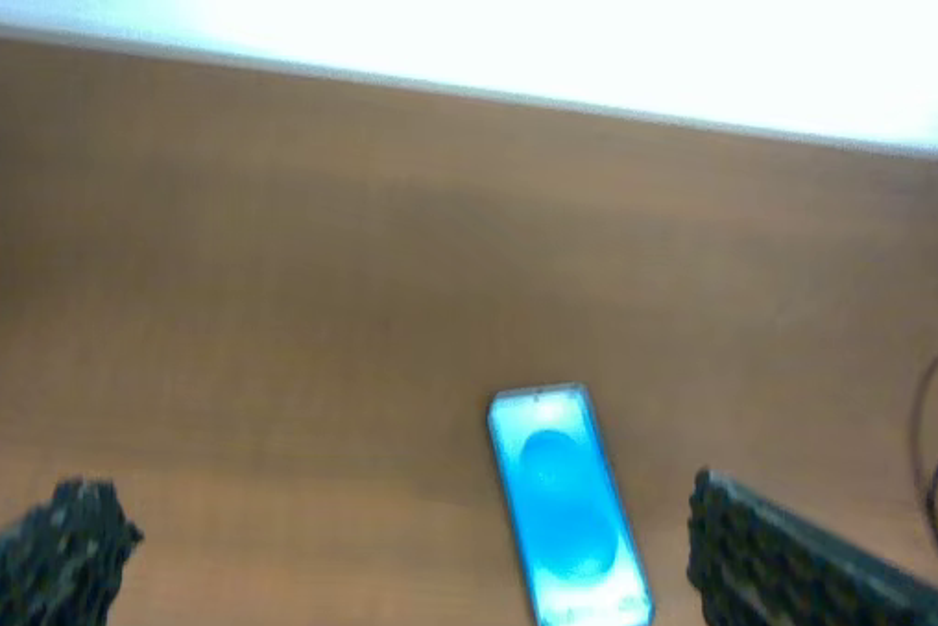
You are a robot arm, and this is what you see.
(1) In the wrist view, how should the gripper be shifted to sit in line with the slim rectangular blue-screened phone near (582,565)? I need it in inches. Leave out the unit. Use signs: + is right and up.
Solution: (4.3, -9.8)
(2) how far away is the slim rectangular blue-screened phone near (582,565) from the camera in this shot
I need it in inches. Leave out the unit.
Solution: 15.0
